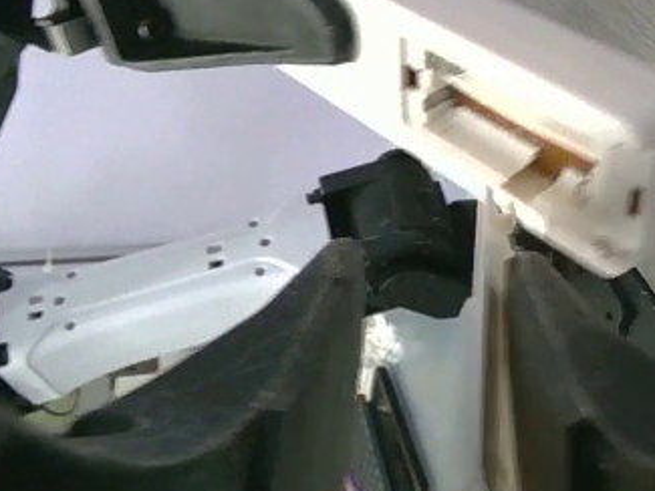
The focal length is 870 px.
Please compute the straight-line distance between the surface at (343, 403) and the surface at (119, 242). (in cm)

around 79.2 centimeters

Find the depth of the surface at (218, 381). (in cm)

around 8.6 centimeters

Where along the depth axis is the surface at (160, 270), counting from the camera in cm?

around 52.2 centimeters

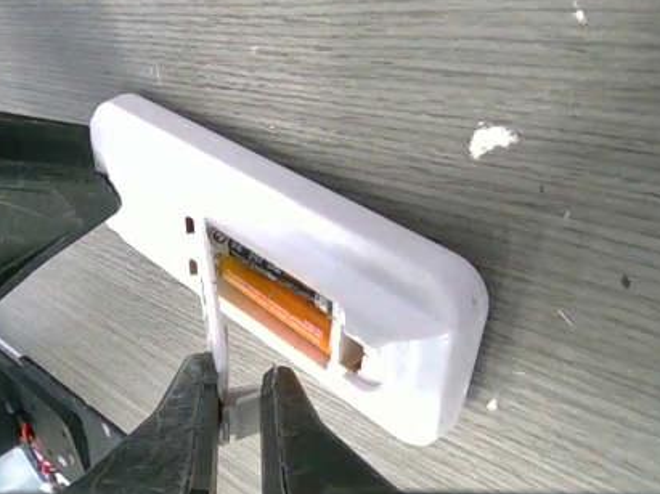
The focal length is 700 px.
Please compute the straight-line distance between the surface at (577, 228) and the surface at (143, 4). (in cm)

around 12.9 centimeters

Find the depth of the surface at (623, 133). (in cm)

around 11.8 centimeters

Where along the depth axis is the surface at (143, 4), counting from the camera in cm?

around 18.9 centimeters

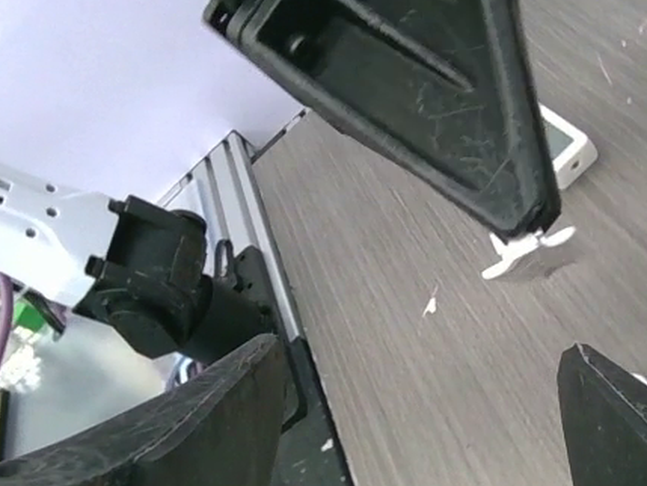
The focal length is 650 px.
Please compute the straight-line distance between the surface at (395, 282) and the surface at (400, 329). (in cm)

around 4.1 centimeters

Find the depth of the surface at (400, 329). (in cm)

around 44.5 centimeters

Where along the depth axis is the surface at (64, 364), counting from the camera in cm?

around 76.5 centimeters

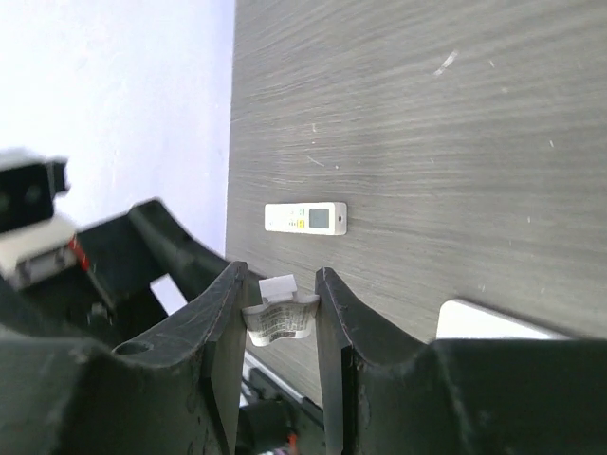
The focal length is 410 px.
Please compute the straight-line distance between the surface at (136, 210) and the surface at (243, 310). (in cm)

around 17.4 centimeters

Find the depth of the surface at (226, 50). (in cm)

around 70.0 centimeters

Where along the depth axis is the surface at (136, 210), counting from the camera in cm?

around 26.1 centimeters

